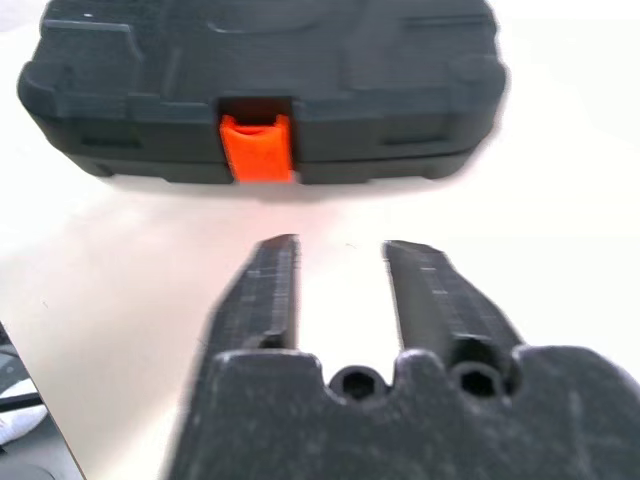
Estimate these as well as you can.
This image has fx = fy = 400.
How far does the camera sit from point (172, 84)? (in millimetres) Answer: ~184mm
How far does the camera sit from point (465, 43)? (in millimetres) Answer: ~191mm
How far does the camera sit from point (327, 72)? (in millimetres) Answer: ~182mm
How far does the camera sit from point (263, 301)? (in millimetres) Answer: ~73mm
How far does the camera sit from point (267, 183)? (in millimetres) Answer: ~214mm
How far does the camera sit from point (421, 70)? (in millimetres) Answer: ~183mm
